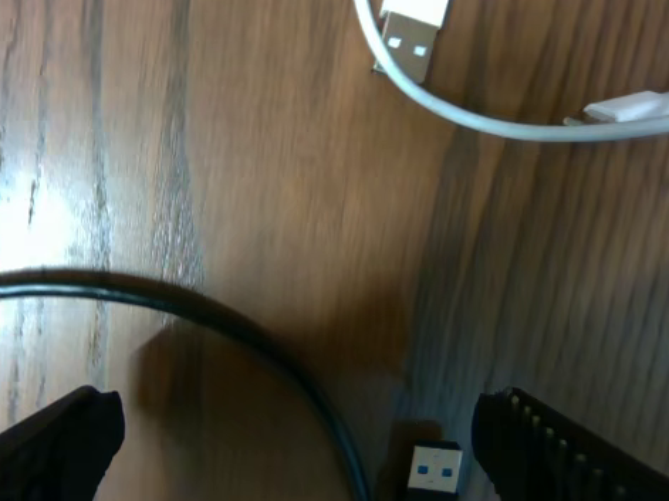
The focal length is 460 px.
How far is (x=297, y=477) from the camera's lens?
0.383 feet

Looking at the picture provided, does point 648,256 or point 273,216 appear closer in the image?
point 273,216

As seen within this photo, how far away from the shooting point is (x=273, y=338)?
0.111 metres

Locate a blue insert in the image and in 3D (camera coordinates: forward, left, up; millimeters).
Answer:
(423, 470), at (121, -23, -57)

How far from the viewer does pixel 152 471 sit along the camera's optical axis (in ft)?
0.355

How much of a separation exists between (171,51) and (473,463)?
12.8cm

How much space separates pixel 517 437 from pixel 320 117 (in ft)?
0.257

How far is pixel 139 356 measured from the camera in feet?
0.341

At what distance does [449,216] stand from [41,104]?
9.6cm

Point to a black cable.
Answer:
[128, 293]

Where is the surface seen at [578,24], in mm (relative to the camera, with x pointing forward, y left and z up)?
(117, -60, 55)

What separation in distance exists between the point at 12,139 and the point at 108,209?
2.4 centimetres

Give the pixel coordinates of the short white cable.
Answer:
(526, 131)

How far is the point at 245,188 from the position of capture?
0.343 ft

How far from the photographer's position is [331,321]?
0.113 meters

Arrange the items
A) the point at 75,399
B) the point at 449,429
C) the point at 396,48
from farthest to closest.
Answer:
the point at 449,429 → the point at 396,48 → the point at 75,399

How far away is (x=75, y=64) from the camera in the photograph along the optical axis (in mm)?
93

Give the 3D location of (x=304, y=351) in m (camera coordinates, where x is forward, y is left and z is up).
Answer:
(0.113, 0.008, -0.025)

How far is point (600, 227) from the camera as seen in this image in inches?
4.97

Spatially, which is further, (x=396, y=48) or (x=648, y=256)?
(x=648, y=256)
